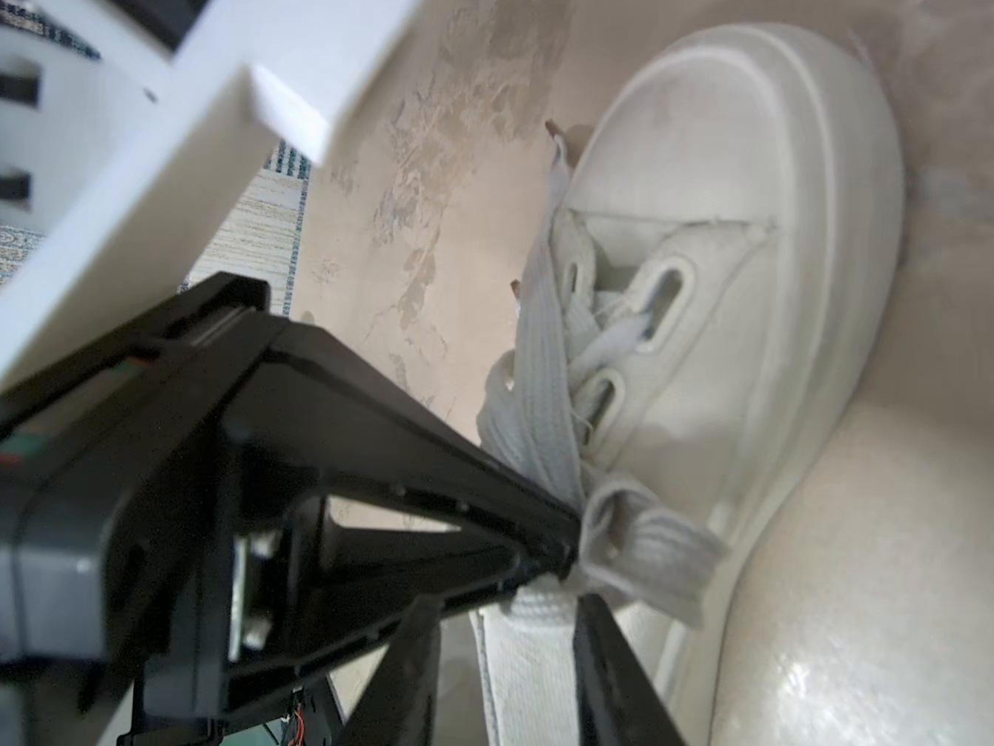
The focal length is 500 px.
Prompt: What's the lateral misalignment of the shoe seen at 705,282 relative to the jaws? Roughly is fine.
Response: Maybe 0.05m right.

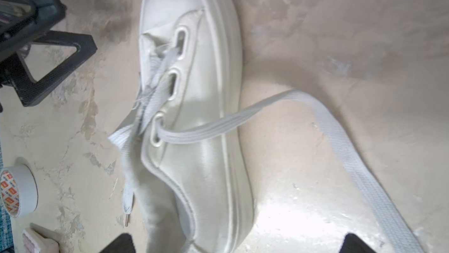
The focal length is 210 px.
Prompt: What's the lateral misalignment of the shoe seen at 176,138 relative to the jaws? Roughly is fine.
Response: Maybe 0.04m left.

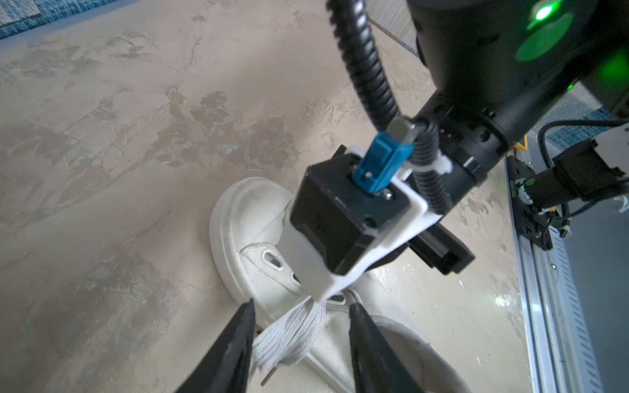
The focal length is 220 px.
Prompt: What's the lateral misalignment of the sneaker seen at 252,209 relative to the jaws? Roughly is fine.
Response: Maybe 0.04m left.

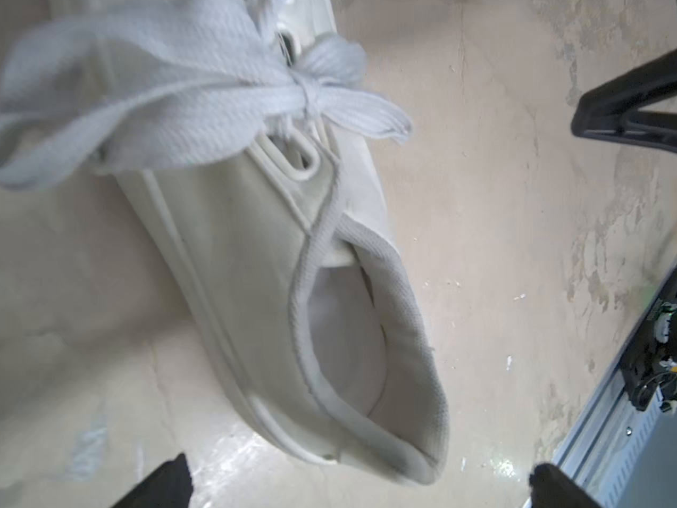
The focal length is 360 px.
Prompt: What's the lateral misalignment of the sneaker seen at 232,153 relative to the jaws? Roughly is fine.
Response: Maybe 0.03m left.

